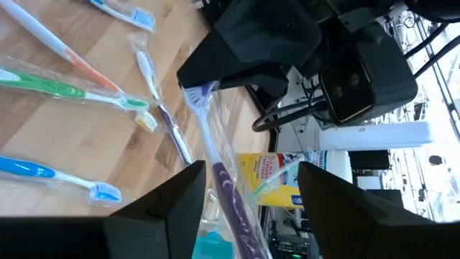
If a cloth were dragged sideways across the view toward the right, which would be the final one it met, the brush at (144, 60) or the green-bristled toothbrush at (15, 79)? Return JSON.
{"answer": "the brush"}
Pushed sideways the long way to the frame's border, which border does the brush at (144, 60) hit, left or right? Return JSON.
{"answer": "right"}
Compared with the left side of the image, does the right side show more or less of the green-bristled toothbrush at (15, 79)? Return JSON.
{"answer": "less"}
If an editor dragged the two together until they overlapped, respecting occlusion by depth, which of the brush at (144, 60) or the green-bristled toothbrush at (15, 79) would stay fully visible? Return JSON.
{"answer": "the green-bristled toothbrush"}
